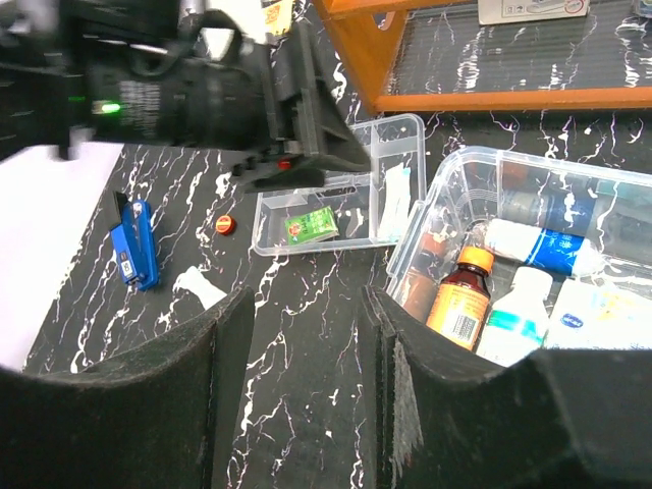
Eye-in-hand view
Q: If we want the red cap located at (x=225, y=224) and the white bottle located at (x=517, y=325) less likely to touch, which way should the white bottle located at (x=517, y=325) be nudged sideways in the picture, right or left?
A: right
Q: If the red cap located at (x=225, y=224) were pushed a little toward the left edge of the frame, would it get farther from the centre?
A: yes
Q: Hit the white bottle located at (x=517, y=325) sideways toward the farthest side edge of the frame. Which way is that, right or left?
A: left
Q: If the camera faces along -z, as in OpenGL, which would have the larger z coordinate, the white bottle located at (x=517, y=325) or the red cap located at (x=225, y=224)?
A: the white bottle
